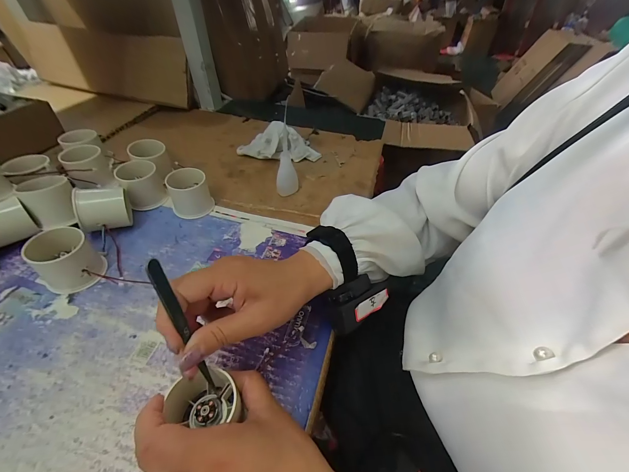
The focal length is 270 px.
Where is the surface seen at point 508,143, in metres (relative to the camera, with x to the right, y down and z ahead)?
(0.168, -0.080, 0.238)

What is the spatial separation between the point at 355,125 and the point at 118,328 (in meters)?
0.608

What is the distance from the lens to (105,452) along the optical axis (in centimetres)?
20.7

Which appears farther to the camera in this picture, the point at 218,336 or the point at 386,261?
the point at 386,261

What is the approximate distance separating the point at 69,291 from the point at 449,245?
446 mm

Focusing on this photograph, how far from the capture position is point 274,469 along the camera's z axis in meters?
0.165

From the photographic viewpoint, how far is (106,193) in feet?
1.112

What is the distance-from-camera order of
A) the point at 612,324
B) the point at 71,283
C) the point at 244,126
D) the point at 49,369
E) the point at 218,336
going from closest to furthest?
the point at 612,324 < the point at 218,336 < the point at 49,369 < the point at 71,283 < the point at 244,126

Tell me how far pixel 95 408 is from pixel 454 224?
1.249ft

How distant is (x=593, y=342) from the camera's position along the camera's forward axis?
0.141 meters

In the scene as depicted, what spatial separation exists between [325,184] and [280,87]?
858mm

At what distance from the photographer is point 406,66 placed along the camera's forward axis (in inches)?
90.79

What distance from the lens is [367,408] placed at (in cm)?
26.8

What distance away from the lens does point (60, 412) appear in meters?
0.224

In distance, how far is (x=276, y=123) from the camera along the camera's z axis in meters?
0.486

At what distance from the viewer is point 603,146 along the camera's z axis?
0.174 m

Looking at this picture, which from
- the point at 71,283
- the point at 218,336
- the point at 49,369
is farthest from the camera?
the point at 71,283

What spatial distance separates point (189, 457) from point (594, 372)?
226 millimetres

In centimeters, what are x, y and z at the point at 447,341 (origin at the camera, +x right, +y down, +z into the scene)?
(10.5, 8.3, 21.6)

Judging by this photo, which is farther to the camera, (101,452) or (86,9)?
(86,9)

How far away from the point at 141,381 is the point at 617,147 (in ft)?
1.290

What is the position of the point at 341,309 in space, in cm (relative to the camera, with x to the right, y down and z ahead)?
(2.5, 6.8, 25.4)
